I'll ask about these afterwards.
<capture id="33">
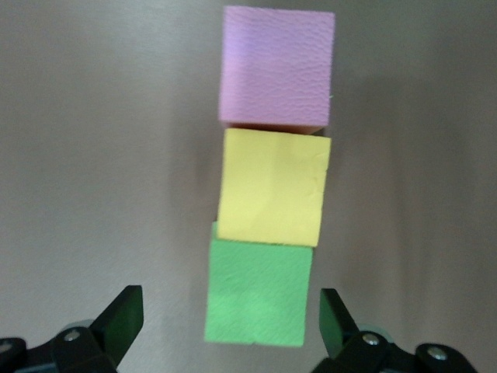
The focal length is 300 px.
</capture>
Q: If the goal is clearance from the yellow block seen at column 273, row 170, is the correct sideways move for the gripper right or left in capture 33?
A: left
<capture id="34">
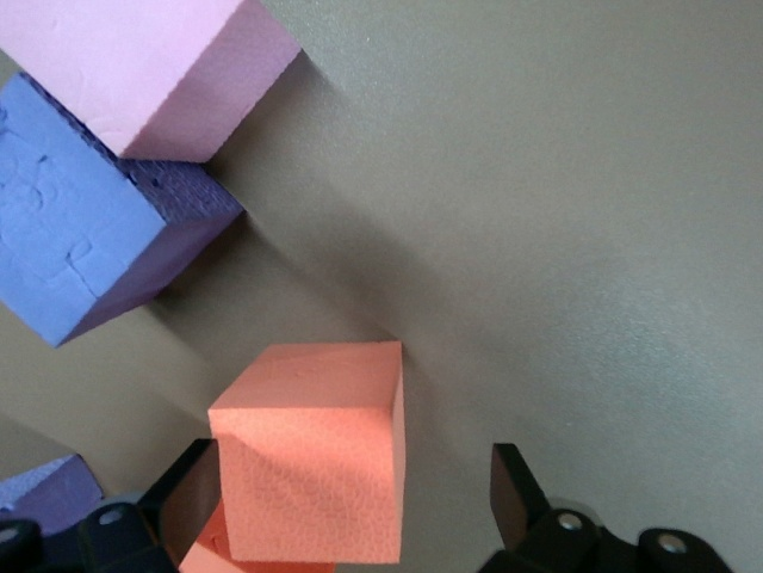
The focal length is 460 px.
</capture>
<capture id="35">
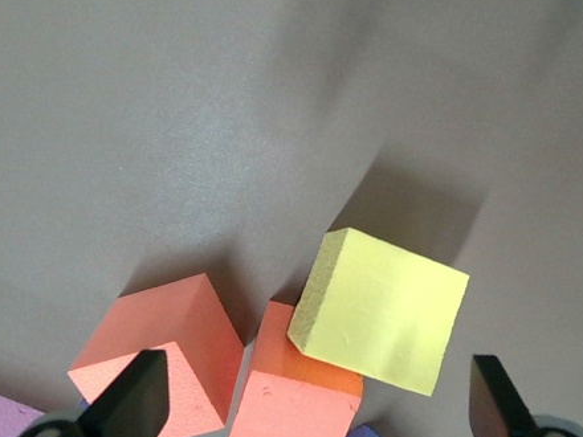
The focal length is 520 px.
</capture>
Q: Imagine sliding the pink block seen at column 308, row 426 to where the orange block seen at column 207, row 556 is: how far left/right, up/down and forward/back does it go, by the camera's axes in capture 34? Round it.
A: left 2 inches; down 2 inches; forward 1 inch
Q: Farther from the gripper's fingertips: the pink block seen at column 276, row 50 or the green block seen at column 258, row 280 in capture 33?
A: the pink block
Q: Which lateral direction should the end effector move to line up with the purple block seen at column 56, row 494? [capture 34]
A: left
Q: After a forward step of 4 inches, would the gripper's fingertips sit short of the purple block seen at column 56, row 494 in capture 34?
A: no
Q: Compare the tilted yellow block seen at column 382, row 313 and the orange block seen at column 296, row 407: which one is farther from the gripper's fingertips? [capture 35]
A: the orange block
